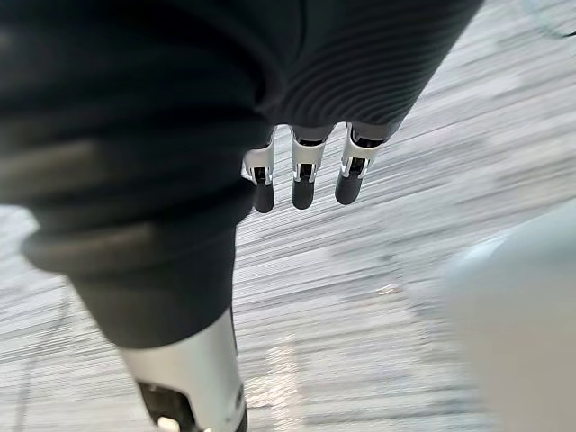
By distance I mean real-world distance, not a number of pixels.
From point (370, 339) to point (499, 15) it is 68 cm.
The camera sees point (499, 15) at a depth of 52 cm.
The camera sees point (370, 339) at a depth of 52 cm.
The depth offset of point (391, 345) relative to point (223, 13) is 46 cm.
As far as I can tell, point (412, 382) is 48 cm from the camera.
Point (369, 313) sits 53 cm from the camera.
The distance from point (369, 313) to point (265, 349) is 24 cm.
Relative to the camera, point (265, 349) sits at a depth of 60 cm.
